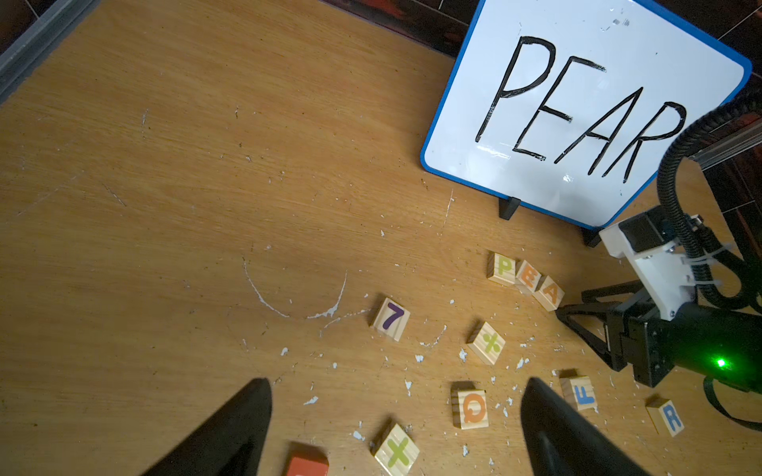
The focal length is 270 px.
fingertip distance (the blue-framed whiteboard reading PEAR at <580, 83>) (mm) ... 354
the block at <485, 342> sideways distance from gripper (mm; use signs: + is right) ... 106
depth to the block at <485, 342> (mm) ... 284
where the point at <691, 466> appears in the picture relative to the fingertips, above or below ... below
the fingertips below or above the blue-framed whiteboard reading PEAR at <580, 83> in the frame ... below
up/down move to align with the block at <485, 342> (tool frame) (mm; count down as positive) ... 133
